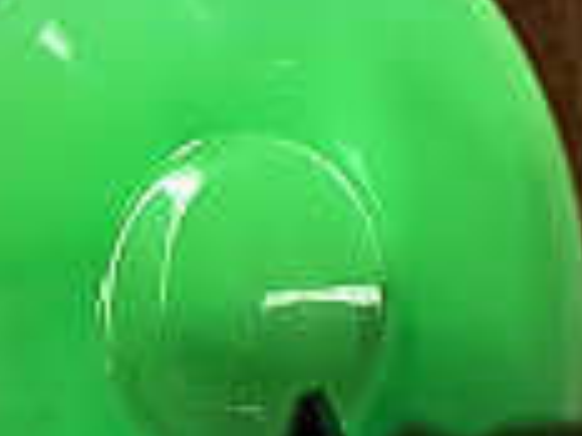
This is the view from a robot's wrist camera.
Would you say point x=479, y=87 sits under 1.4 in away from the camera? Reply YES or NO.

NO

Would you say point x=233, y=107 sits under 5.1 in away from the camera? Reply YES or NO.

NO

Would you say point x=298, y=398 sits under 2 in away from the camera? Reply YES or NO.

NO

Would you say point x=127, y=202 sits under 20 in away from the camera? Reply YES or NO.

YES

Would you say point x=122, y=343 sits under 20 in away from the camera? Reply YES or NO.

YES

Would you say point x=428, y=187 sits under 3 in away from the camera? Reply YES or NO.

NO

